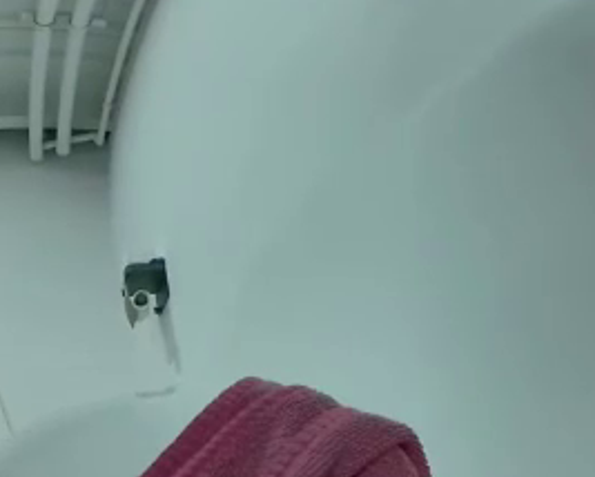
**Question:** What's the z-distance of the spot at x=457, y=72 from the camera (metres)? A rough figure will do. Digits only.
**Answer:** 0.27

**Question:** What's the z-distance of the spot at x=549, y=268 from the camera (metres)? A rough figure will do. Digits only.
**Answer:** 0.18

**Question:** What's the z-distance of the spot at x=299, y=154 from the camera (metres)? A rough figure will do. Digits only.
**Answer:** 0.44

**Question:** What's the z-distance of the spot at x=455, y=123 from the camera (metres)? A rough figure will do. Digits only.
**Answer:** 0.26

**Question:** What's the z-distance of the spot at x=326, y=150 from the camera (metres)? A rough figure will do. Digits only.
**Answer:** 0.40

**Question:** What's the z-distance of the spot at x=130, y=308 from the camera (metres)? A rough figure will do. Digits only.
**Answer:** 0.93

